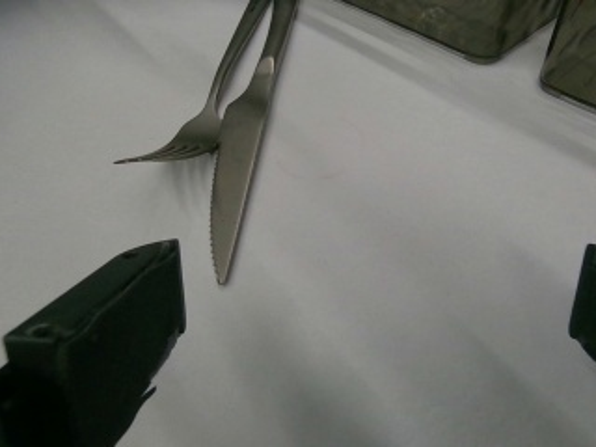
Question: Camera distance of pixel <421, 203> (centimeters)? Tell me briefly.
Answer: Pixel <421, 203> sits 14.6 cm from the camera.

Question: Straight-line distance, pixel <261, 297> to the knife at <237, 157> (centimeters)? Use a full sentence.
Answer: Measured point to point, pixel <261, 297> and the knife at <237, 157> are 6.8 cm apart.

Question: which one is more distant pixel <274, 405> or the knife at <237, 157>
Use a full sentence.
Answer: Checking pixel <274, 405> against the knife at <237, 157>, the farther from the camera turns out to be the knife at <237, 157>.

Question: Length of the straight line joining pixel <265, 338> and pixel <274, 405> (centimeters)? Tell me briefly.
Answer: The 3D distance between pixel <265, 338> and pixel <274, 405> comes to 2.0 cm.

Question: ok so pixel <580, 88> and pixel <261, 297>, which one is further away from the camera in this shot
Use a full sentence.
Answer: Between pixel <580, 88> and pixel <261, 297>, the object deeper in the scene is pixel <580, 88>.

